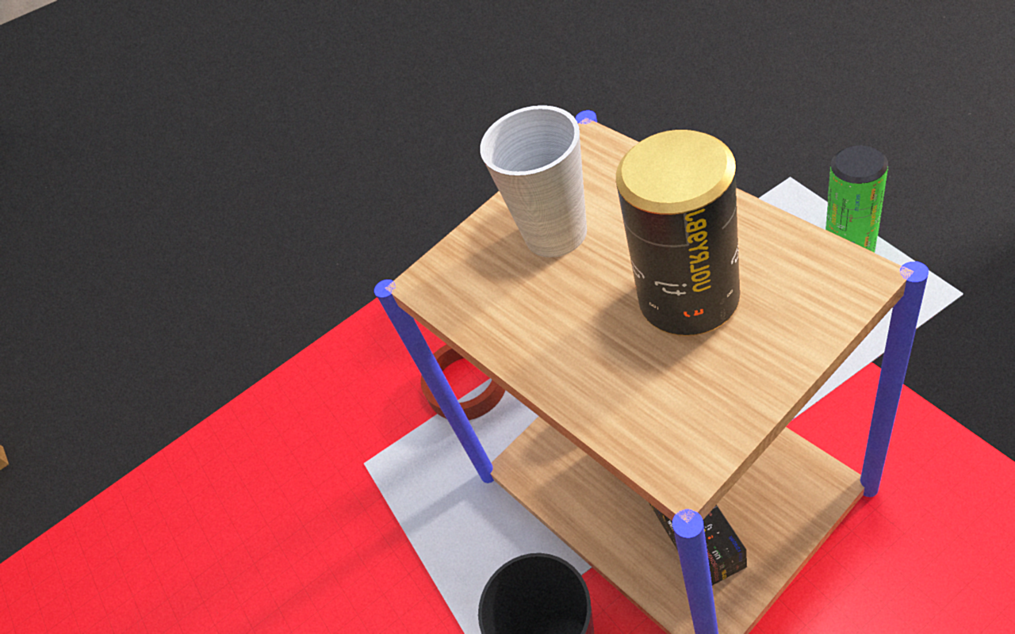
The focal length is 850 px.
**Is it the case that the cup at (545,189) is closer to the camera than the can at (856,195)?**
yes

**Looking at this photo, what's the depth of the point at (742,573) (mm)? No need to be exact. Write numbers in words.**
seven hundred forty-two millimetres

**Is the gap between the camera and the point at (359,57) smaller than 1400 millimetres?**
no

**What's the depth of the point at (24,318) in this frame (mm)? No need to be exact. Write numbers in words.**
two thousand one hundred eighty-seven millimetres

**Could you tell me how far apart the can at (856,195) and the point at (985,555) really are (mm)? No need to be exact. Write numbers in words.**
three hundred fifty millimetres

